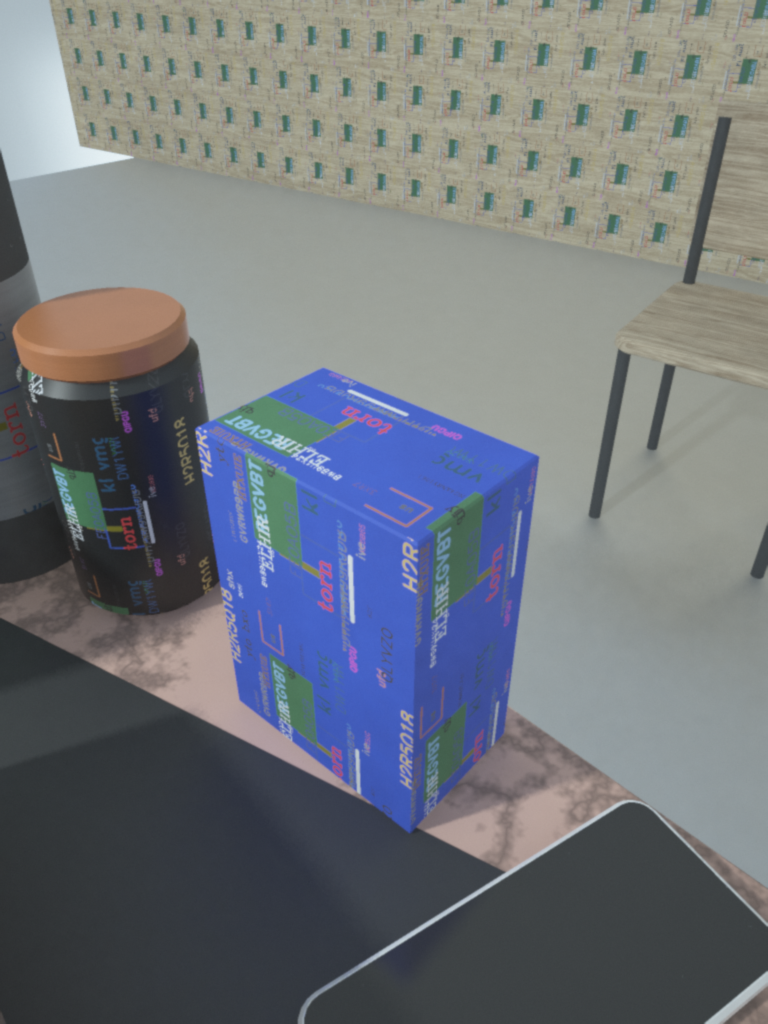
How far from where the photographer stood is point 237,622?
0.33 meters

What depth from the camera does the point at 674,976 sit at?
0.26 meters

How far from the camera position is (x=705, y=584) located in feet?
5.74

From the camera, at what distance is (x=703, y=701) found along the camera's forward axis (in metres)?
1.49

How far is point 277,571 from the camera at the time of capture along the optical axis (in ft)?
0.95

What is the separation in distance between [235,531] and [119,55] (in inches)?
205.96

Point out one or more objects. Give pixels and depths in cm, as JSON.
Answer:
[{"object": "jar", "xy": [122, 443], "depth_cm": 34.6}]

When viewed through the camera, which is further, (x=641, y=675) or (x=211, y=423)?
(x=641, y=675)

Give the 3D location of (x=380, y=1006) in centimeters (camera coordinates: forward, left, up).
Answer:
(25.5, 0.1, -15.5)

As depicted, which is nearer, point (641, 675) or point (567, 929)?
point (567, 929)

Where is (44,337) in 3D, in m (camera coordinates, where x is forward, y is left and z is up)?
(0.334, 0.140, 0.072)

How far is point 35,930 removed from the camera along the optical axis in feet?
0.93

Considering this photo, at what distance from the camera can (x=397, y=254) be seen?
3483 millimetres

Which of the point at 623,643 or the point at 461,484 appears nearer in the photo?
the point at 461,484

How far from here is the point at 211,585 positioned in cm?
41.7

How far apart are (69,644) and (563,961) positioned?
10.30 inches

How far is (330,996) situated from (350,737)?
0.279 feet

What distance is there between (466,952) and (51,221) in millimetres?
4251
